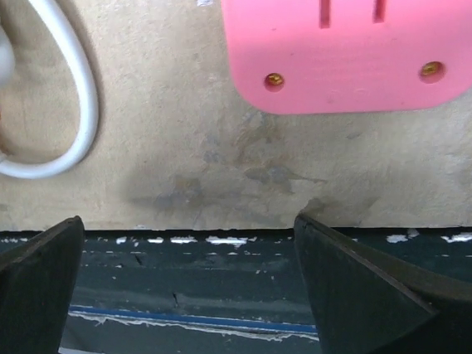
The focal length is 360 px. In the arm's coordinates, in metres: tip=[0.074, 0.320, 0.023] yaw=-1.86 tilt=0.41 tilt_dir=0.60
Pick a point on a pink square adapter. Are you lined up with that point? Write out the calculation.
Pink square adapter: pixel (357, 39)
Going straight down, the gripper lands at: (201, 210)
Offset right in the image ≈ 0.047 m
Offset up in the image ≈ 0.081 m
Image right, in the arm's axes = (cos(yaw), sin(yaw)) = (cos(-1.86), sin(-1.86)) = (-0.285, -0.958)
Image up, in the arm's axes = (-sin(yaw), cos(yaw)) = (0.958, -0.285)
Move = offset right * image right + offset up * image up = 0.047 * (-0.285, -0.958) + 0.081 * (0.958, -0.285) = (0.064, -0.068) m
Target = tip + move = (0.074, 0.320) + (0.064, -0.068) = (0.138, 0.252) m
Length of the move = sqrt(0.064^2 + (-0.068)^2) = 0.093 m
Lined up (within 0.02 m)? 0.093 >= 0.02, so no
